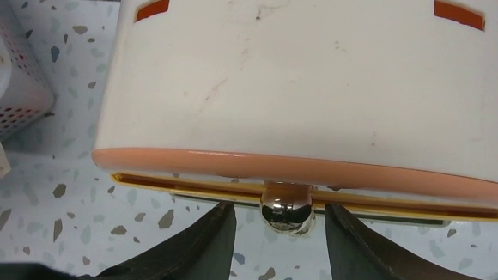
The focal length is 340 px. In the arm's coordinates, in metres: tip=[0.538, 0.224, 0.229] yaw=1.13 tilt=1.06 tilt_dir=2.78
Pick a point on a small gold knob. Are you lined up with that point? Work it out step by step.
Small gold knob: pixel (287, 208)
Where the gripper would land if lowered vertically: (278, 208)
Gap right in the picture: about 0.004 m
Gap up in the picture: about 0.000 m
Picture right, in the arm's axes = (cos(yaw), sin(yaw)) = (cos(1.13), sin(1.13)) = (0.427, 0.904)
Picture up, in the arm's axes = (-sin(yaw), cos(yaw)) = (-0.904, 0.427)
Move = gap right * picture right + gap up * picture up = 0.004 * (0.427, 0.904) + 0.000 * (-0.904, 0.427) = (0.002, 0.004) m
New position = tip + move = (0.538, 0.224) + (0.002, 0.004) = (0.540, 0.228) m
Distance to move = sqrt(0.002^2 + 0.004^2) = 0.004 m
Lined up (within 0.02 m)? 0.004 < 0.02, so yes
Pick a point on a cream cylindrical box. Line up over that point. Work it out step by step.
Cream cylindrical box: pixel (317, 51)
Where the gripper would land if lowered vertically: (278, 208)
Gap right in the picture: about 0.020 m
Gap up in the picture: about 0.047 m
Picture right, in the arm's axes = (cos(yaw), sin(yaw)) = (cos(1.13), sin(1.13)) = (0.427, 0.904)
Picture up, in the arm's axes = (-sin(yaw), cos(yaw)) = (-0.904, 0.427)
Move = gap right * picture right + gap up * picture up = 0.020 * (0.427, 0.904) + 0.047 * (-0.904, 0.427) = (-0.034, 0.038) m
New position = tip + move = (0.538, 0.224) + (-0.034, 0.038) = (0.504, 0.262) m
Distance to move = sqrt((-0.034)^2 + 0.038^2) = 0.051 m
Lined up to begin with (within 0.02 m)? 0.051 >= 0.02, so no
